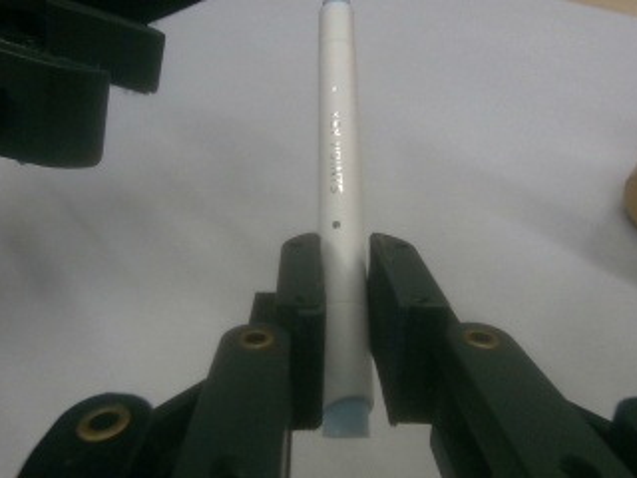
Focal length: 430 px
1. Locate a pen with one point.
(339,150)
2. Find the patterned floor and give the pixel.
not visible
